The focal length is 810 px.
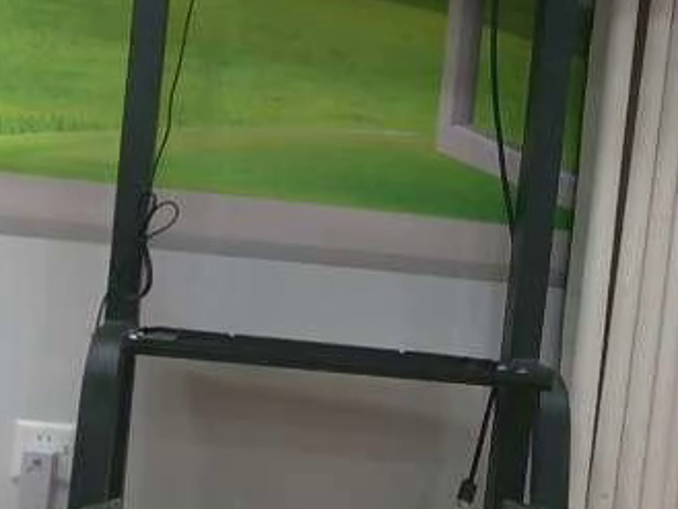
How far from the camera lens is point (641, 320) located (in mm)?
1083

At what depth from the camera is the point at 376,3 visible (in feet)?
3.89

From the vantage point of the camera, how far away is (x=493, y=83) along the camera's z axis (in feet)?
3.96

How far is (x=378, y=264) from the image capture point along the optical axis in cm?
117.5

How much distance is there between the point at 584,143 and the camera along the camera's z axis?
1.16 metres

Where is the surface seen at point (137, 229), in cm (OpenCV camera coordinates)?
(-25.2, -3.0, 99.5)

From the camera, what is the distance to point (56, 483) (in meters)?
1.06

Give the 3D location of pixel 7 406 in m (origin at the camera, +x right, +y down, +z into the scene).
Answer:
(-0.463, 0.213, 1.079)

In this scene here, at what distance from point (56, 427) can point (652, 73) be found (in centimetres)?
93.2

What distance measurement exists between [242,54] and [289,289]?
0.34 m

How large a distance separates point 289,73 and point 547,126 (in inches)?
14.10

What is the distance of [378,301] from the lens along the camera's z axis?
1.17 m

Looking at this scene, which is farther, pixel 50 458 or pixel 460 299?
pixel 460 299

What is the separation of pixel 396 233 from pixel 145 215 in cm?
36.9

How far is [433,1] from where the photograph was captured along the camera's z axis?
1.20m

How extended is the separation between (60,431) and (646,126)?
887mm

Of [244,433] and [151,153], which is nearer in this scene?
[151,153]

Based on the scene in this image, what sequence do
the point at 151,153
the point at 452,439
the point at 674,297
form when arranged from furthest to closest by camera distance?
1. the point at 452,439
2. the point at 674,297
3. the point at 151,153

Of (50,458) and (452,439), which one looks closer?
(50,458)

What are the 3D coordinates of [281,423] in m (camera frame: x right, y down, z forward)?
(-0.083, 0.245, 1.145)

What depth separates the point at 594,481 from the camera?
1068 millimetres

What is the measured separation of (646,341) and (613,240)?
14.0cm

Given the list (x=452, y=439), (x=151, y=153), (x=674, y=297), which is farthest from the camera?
(x=452, y=439)
